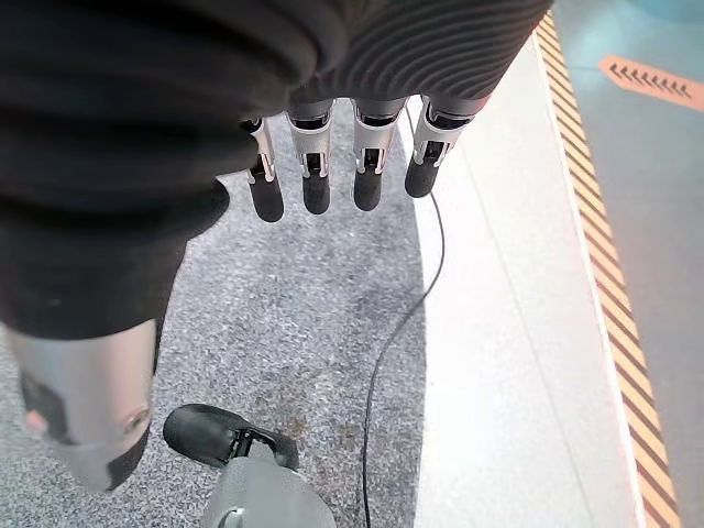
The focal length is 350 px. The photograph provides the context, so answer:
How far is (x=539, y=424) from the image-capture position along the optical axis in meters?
0.654

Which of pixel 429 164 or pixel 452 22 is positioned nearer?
pixel 452 22

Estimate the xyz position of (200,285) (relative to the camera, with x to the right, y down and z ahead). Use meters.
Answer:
(-0.238, 0.006, 0.594)

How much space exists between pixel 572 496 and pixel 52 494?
2.681 ft

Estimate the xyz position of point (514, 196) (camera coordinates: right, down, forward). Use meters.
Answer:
(0.438, -0.214, 0.868)

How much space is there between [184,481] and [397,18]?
58.9 centimetres

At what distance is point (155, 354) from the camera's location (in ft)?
0.230

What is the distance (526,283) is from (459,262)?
16.4 centimetres

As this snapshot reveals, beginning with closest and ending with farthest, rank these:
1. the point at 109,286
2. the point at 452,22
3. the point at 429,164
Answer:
the point at 109,286 → the point at 452,22 → the point at 429,164

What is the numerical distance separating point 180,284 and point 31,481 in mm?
325

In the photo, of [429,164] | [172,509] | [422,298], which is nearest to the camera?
[429,164]

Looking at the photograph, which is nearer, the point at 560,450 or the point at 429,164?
the point at 429,164

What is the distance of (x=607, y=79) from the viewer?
3.845ft

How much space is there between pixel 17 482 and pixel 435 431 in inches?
24.16

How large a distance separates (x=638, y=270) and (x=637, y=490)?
50.6 centimetres

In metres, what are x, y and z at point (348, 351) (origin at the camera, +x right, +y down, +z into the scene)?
(0.017, 0.125, 0.617)

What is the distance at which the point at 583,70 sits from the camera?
45.90 inches

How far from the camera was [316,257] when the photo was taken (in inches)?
26.26

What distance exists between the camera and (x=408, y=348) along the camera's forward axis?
64.8 centimetres

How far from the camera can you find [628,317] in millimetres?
796

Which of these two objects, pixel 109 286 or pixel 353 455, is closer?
pixel 109 286

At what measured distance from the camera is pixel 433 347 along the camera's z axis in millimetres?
665

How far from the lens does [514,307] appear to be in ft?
2.441
